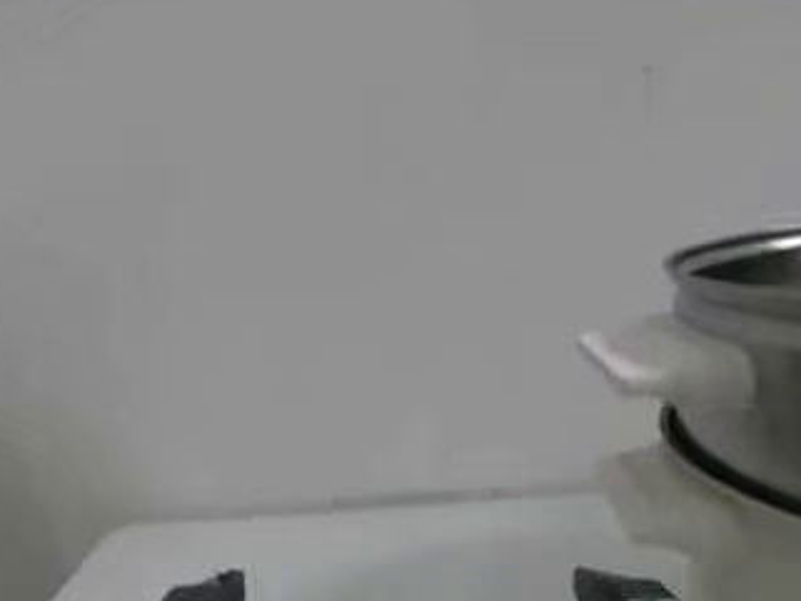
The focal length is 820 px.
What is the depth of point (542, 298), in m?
0.64
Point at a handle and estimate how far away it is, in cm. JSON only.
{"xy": [669, 362], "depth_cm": 29.0}
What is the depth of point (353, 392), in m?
0.67
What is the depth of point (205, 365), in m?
0.67
